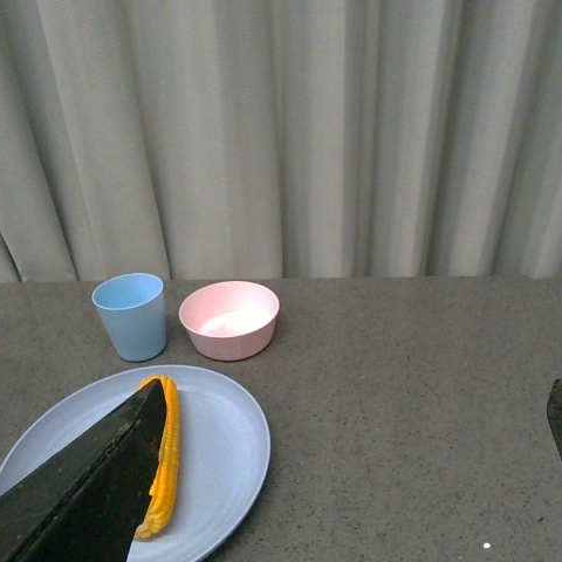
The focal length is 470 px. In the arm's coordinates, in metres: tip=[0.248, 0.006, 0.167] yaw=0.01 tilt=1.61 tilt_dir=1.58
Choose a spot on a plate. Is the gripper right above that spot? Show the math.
Plate: at (226, 446)
Spot straight below the gripper: below the image
Gap right in the image ≈ -0.089 m
Gap up in the image ≈ 0.228 m
Image right, in the arm's axes = (cos(yaw), sin(yaw)) = (cos(0.01), sin(0.01)) = (1.000, 0.010)
Image up, in the arm's axes = (-sin(yaw), cos(yaw)) = (-0.010, 1.000)
Move = gap right * image right + gap up * image up = -0.089 * (1.000, 0.010) + 0.228 * (-0.010, 1.000) = (-0.091, 0.227) m
Goal = tip + move = (0.248, 0.006) + (-0.091, 0.227) = (0.157, 0.233) m
Length of the move = sqrt((-0.091)^2 + 0.227^2) = 0.245 m
Lined up (within 0.02 m)? 0.245 >= 0.02, so no
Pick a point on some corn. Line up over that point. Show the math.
Corn: at (172, 451)
Spot straight below the gripper: below the image
Gap right in the image ≈ -0.129 m
Gap up in the image ≈ 0.204 m
Image right, in the arm's axes = (cos(yaw), sin(yaw)) = (cos(0.01), sin(0.01)) = (1.000, 0.010)
Image up, in the arm's axes = (-sin(yaw), cos(yaw)) = (-0.010, 1.000)
Move = gap right * image right + gap up * image up = -0.129 * (1.000, 0.010) + 0.204 * (-0.010, 1.000) = (-0.131, 0.203) m
Goal = tip + move = (0.248, 0.006) + (-0.131, 0.203) = (0.117, 0.209) m
Length of the move = sqrt((-0.131)^2 + 0.203^2) = 0.242 m
Lined up already (within 0.02 m)? 0.242 >= 0.02, so no
